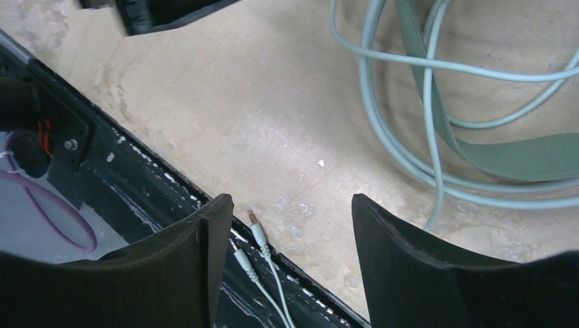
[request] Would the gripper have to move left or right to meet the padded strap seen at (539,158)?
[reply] The padded strap seen at (539,158)? right.
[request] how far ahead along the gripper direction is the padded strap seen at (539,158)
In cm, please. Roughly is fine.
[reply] 3 centimeters ahead.
